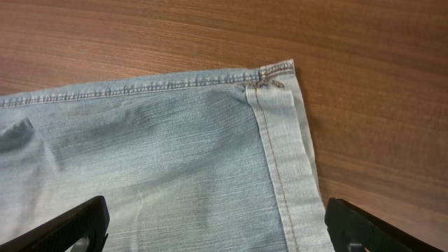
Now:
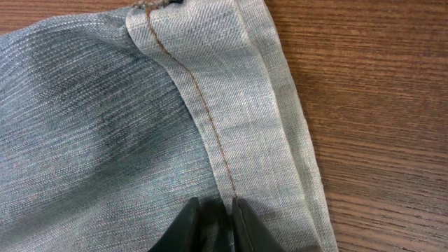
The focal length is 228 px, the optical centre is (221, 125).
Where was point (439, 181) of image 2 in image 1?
[373, 177]
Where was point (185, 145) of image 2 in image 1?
[251, 146]
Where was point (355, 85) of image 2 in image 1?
[339, 126]
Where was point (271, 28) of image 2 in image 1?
[299, 93]
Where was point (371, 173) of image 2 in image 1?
[341, 170]
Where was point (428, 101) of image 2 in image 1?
[373, 138]
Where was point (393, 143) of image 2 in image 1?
[354, 157]
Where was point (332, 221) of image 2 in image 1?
[320, 191]
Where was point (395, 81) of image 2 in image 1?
[358, 127]
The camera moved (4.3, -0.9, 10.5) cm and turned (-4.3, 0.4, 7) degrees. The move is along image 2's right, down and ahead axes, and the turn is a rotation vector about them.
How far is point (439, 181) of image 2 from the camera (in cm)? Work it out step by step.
In image 1: (373, 177)
Lens distortion: small
Corrected for the turn = (373, 177) rotated by (4.3, -0.4, -7) degrees = (373, 141)
Shift in x = 373 - 439 = -66 px
Pixels from centre = 373 - 221 = 152 px
Depth = (focal length * move right - pixels from centre * move ahead) / shift = (228 * 4.3 - 152 * 10.5) / (-66) = (980.4 - 1596) / (-66) = -615.6 / (-66) = 9.3 cm
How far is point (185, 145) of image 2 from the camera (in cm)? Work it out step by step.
In image 1: (251, 146)
Lens distortion: small
Corrected for the turn = (251, 146) rotated by (4.3, -0.4, -7) degrees = (251, 125)
Shift in x = 251 - 185 = 66 px
Pixels from centre = 251 - 221 = 30 px
Depth = (focal length * move right - pixels from centre * move ahead) / shift = (228 * 4.3 - 30 * 10.5) / 66 = (980.4 - 315) / 66 = 665.4 / 66 = 10.1 cm
